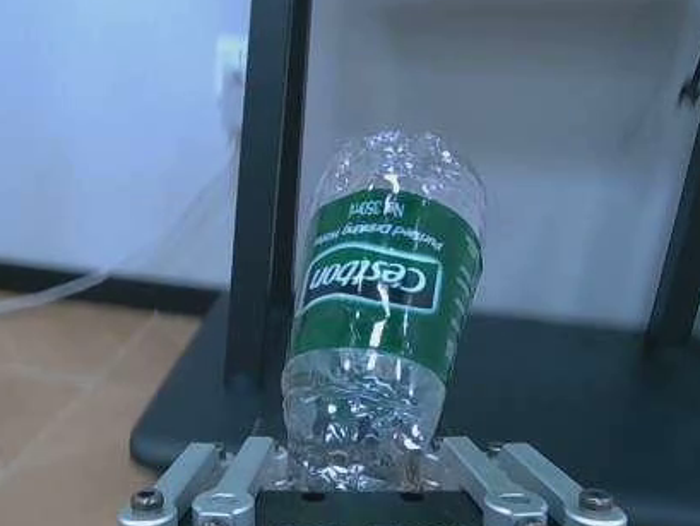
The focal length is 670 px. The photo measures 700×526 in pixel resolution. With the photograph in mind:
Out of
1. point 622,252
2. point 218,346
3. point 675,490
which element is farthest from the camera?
point 622,252

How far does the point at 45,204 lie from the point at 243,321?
0.538 meters

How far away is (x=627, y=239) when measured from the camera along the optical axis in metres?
0.983

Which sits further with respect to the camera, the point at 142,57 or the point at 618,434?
the point at 142,57

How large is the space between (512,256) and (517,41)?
0.301 metres

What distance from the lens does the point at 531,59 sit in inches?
36.26

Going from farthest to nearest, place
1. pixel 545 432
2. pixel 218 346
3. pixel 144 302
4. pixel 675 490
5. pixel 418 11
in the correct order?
pixel 144 302, pixel 418 11, pixel 218 346, pixel 545 432, pixel 675 490

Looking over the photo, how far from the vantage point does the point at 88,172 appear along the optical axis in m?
1.035

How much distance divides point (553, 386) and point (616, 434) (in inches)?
4.00

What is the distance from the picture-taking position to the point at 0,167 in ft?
3.438

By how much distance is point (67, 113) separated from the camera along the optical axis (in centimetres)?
100.9

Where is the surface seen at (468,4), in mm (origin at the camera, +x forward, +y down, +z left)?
(907, -344, -156)

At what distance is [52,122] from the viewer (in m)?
1.016

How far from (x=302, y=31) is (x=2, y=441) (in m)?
0.591

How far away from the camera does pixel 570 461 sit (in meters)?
0.652

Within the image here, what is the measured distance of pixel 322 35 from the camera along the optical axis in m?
0.936

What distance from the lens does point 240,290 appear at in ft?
2.301

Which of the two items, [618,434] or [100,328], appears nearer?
[618,434]

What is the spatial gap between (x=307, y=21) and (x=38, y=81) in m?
0.462

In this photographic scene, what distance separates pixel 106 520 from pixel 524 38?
2.548ft

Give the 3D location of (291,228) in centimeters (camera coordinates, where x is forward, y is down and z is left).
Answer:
(88.2, -4.5, 7.8)

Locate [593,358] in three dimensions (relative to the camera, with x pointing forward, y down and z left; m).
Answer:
(0.878, 0.124, -0.313)

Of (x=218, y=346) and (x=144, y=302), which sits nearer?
(x=218, y=346)
